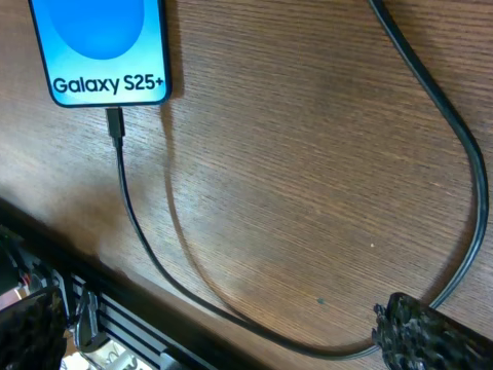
Determine how far the end effector tips are from the phone. Answer in cm. Leave out the unit. -> 17.7
